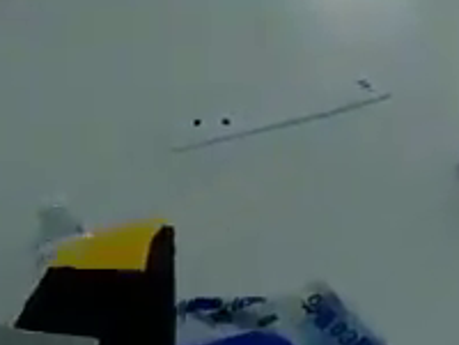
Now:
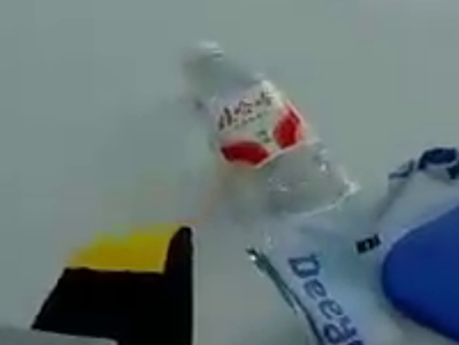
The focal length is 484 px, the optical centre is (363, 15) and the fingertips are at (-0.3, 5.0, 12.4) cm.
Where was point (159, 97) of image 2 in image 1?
[19, 240]
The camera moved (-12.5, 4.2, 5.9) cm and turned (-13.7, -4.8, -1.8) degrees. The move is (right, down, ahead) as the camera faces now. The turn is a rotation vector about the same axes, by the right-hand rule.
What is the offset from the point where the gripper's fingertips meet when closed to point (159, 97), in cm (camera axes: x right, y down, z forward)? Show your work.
Same point in image 1: (19, 240)
Lens distortion: too large to triangulate
Depth ≈ 31.9 cm
Right of the camera ≈ -14.5 cm
Down from the camera ≈ 5.8 cm
From the fingertips = (right, down, depth) − fingertips = (-14.5, 5.8, 31.9) − (-0.3, 5.0, 12.4) = (-14.2, 0.8, 19.5) cm
Would the fingertips close on that exact spot? no
